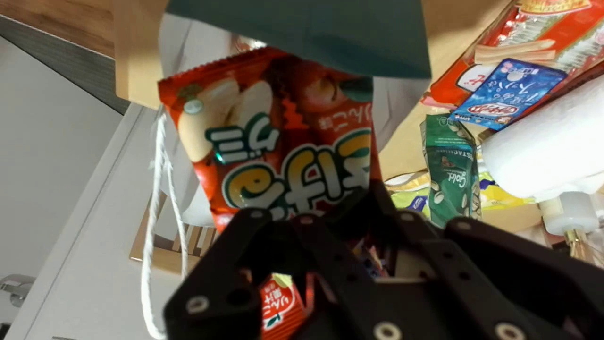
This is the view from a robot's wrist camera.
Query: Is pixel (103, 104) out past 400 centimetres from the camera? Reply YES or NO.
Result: NO
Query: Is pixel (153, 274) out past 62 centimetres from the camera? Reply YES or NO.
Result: YES
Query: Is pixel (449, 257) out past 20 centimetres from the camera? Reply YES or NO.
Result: NO
